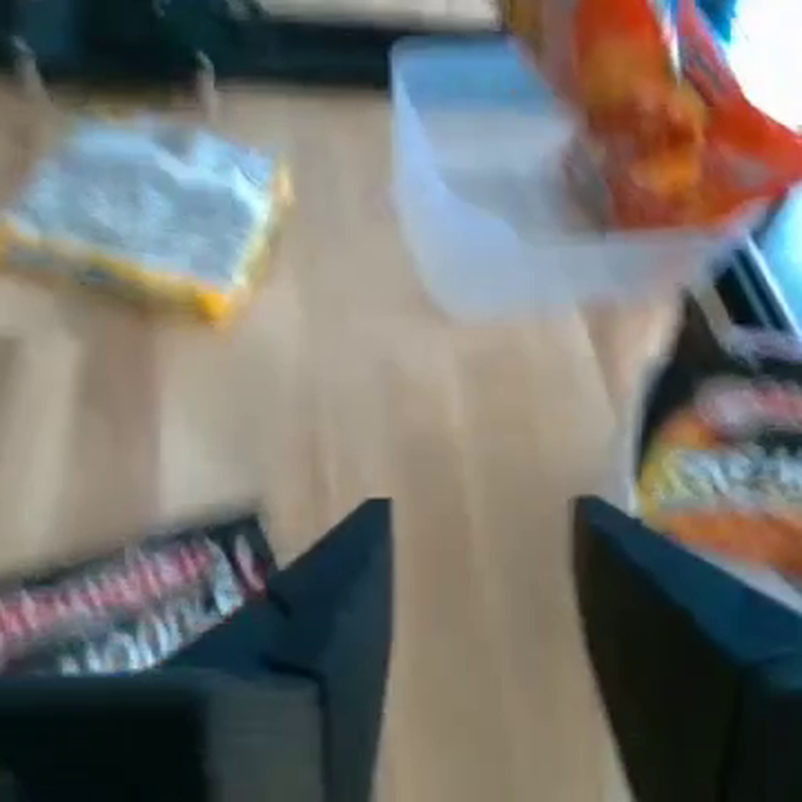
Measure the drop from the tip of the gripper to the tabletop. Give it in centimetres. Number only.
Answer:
19.4
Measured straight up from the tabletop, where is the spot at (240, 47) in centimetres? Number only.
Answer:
1.9
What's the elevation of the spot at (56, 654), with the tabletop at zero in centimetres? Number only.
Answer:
2.9
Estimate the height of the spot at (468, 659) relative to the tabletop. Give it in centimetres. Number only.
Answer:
0.0
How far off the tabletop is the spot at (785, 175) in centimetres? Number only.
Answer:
9.9
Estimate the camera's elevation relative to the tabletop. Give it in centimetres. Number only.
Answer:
29.1
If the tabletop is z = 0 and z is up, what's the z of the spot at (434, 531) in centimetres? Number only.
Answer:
0.0
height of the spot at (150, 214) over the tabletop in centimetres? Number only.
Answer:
3.2
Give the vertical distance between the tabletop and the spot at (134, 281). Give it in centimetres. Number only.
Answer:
1.5
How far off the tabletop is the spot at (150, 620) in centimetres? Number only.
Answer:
3.0
